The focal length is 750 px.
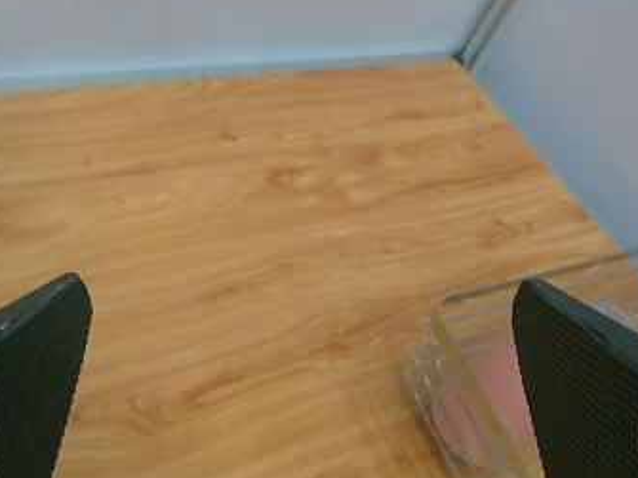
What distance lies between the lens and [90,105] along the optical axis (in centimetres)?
70.9

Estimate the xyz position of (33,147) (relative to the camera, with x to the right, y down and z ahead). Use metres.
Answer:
(-0.254, -0.081, 0.651)

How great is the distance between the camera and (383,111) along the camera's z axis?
0.875 m

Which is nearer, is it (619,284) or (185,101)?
(185,101)

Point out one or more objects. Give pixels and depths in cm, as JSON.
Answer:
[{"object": "pink cup", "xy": [463, 429], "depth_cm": 55.9}]

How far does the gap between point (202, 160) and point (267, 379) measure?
237 millimetres

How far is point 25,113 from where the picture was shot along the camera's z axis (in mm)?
672

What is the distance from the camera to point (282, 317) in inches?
24.91

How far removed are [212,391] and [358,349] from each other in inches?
5.43

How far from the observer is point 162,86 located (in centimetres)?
76.4

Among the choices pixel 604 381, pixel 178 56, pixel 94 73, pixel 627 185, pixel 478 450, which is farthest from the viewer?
pixel 627 185

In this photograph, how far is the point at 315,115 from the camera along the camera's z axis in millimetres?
822

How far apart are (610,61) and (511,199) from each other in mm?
214

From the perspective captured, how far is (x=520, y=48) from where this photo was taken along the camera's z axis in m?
0.984

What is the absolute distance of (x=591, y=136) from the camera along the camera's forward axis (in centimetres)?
92.4

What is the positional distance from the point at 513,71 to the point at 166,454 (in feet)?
2.335

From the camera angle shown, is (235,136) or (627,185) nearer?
(235,136)

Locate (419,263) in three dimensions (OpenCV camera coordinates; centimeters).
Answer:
(9.8, 2.4, 73.2)
